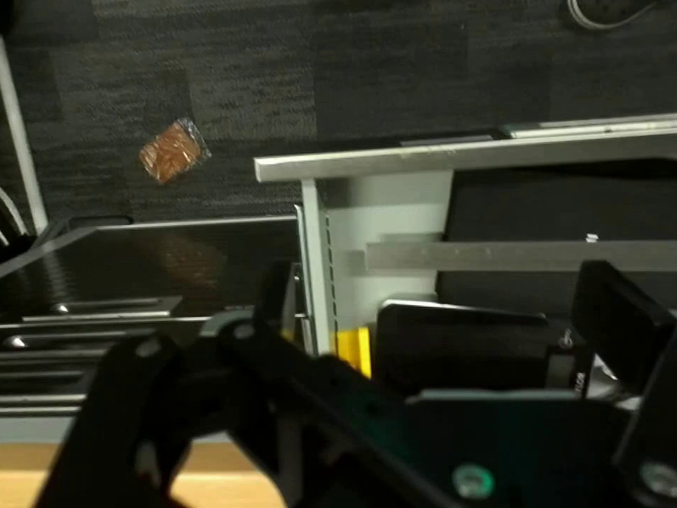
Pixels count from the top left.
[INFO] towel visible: 0
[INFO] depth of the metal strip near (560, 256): 16.7 inches
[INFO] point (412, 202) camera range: 17.8 inches
